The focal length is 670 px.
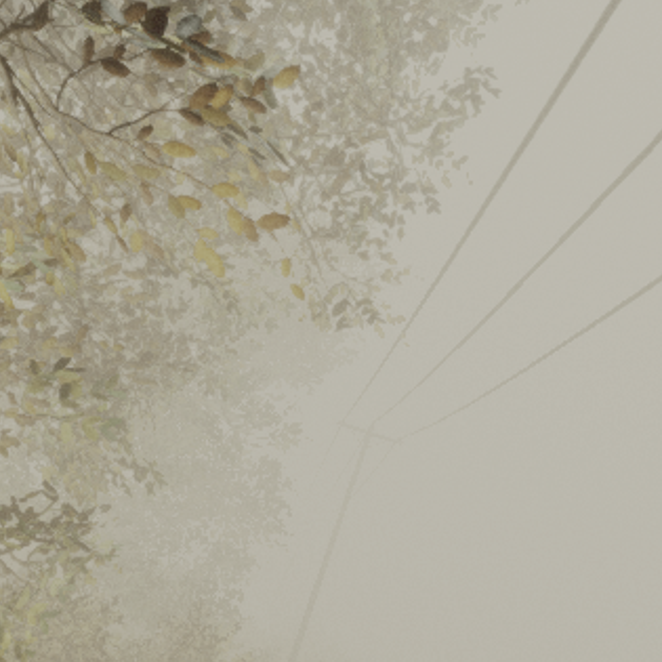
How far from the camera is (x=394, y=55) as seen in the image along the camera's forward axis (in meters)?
6.67

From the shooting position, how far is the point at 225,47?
407cm

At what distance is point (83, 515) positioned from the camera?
6771mm

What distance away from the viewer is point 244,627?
114 ft

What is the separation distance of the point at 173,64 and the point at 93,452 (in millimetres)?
7809

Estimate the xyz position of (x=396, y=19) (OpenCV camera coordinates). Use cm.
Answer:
(68, -313, 730)

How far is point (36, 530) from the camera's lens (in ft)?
20.1

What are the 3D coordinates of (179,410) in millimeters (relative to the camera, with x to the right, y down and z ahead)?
(-3817, 2121, 16988)

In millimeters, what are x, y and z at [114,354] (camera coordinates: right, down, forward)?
(-2841, 361, 8929)

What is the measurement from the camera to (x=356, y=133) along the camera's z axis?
7529 mm

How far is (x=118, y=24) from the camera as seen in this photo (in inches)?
95.4

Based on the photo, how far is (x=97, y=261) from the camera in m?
7.85

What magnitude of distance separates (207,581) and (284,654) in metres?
19.1

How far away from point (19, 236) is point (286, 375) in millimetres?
20382

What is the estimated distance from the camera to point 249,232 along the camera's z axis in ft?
9.02
